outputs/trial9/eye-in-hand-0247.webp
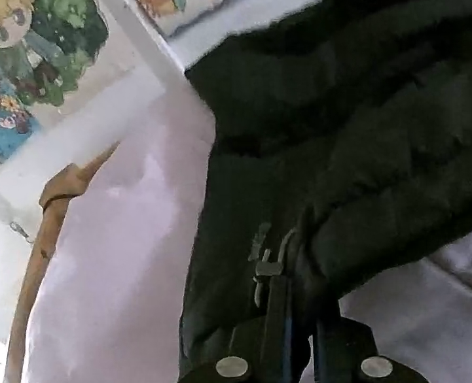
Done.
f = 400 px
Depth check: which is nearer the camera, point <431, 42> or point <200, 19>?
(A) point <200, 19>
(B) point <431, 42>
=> (B) point <431, 42>
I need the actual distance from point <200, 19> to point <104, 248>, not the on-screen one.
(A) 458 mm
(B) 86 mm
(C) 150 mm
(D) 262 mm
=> (A) 458 mm
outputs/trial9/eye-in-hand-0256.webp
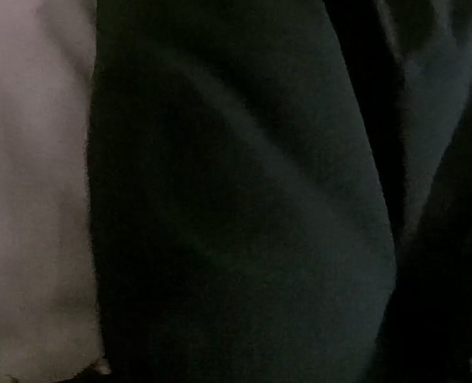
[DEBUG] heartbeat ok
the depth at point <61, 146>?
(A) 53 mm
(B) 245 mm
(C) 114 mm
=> (C) 114 mm
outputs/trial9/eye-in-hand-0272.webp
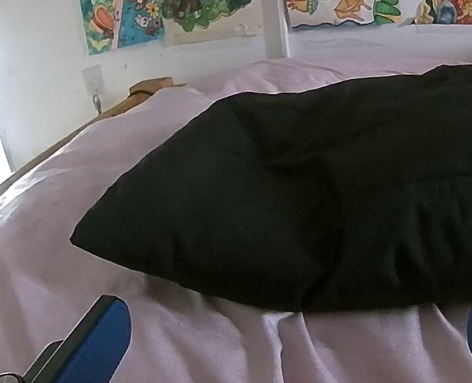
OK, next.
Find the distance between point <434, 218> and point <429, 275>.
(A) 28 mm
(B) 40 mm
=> (A) 28 mm
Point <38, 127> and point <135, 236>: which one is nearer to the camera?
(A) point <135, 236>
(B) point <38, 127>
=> (A) point <135, 236>
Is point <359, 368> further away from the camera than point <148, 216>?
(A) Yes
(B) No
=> (B) No
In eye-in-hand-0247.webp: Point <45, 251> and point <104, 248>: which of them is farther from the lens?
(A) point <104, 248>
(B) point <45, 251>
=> (B) point <45, 251>
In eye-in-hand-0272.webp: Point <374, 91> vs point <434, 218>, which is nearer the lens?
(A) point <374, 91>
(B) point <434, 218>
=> (B) point <434, 218>
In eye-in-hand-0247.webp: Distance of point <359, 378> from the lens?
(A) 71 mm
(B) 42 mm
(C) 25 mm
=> (A) 71 mm
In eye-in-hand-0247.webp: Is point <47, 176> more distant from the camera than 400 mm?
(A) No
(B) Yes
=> (B) Yes
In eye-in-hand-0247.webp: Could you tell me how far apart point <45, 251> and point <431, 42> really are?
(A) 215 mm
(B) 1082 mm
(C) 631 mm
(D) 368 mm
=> (C) 631 mm
